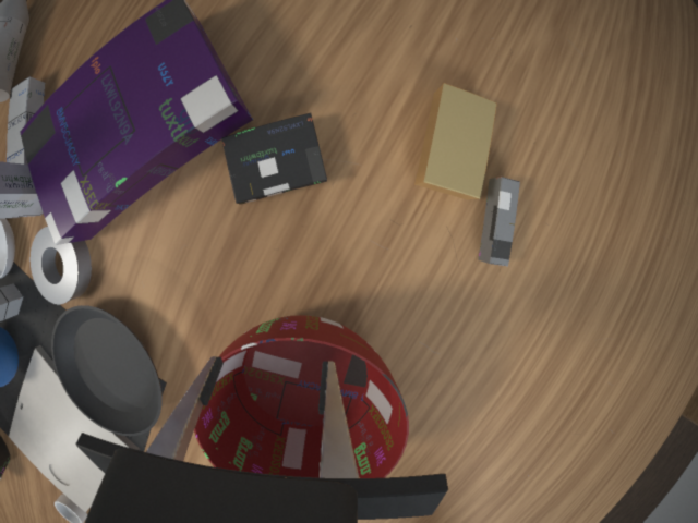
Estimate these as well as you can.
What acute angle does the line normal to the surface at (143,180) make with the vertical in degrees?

90

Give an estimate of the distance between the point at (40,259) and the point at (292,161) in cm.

23.8

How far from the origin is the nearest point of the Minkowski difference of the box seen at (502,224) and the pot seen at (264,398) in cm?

10.1

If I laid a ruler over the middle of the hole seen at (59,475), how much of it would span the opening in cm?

3.7

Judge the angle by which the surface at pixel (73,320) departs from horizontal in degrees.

50

